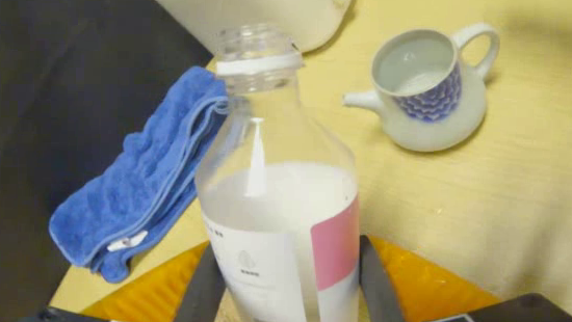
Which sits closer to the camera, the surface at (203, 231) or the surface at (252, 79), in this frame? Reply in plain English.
Comparing how far the surface at (203, 231) and the surface at (252, 79) are from the camera, the nearer is the surface at (252, 79).

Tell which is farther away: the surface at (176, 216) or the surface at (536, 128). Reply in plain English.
Between the surface at (536, 128) and the surface at (176, 216), the one that lies farther from the camera is the surface at (176, 216).

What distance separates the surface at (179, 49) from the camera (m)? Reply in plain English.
Measured from the camera, the surface at (179, 49) is 0.446 metres away.

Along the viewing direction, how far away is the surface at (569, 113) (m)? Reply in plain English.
From the lens, the surface at (569, 113) is about 0.166 metres away.

